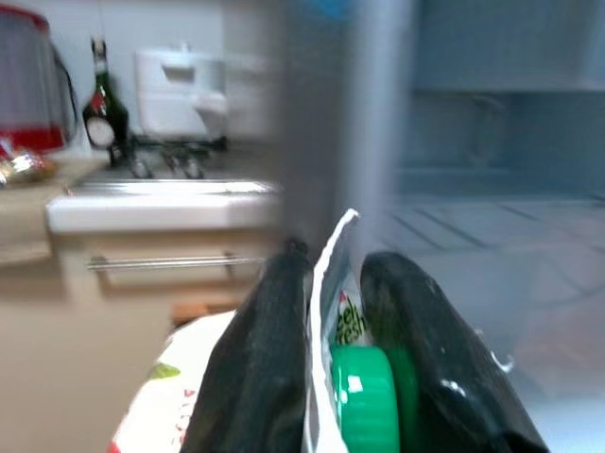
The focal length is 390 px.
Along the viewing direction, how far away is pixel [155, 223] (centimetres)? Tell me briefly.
Along the camera's viewing axis, pixel [155, 223] is 51.8 cm out.

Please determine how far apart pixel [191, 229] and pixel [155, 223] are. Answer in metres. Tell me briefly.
The straight-line distance between pixel [191, 229] and pixel [155, 223] is 0.048 m.

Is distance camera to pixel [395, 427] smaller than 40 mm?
no

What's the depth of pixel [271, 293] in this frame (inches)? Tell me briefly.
The z-distance from the camera to pixel [271, 293] is 2.8 in.

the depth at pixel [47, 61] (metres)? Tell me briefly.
Pixel [47, 61] is at a depth of 0.802 m.

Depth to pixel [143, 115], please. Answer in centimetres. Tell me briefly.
In this image, the depth of pixel [143, 115] is roughly 79.1 cm.

